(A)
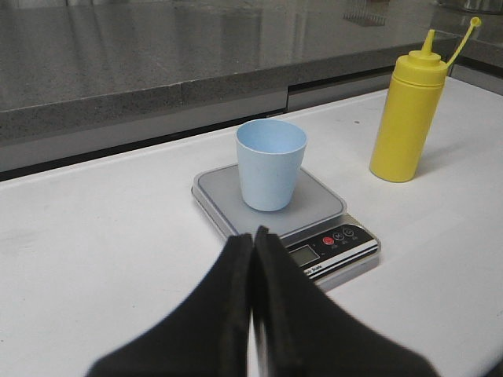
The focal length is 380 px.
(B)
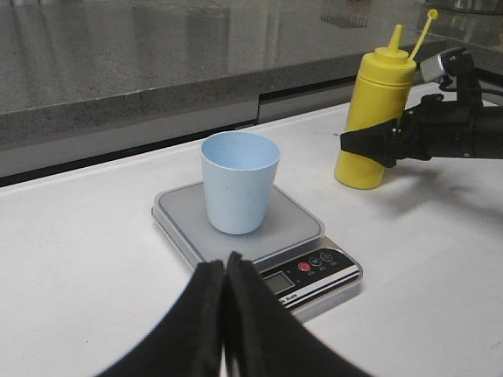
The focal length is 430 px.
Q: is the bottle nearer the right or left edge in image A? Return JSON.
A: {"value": "right"}
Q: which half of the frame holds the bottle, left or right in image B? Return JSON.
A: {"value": "right"}
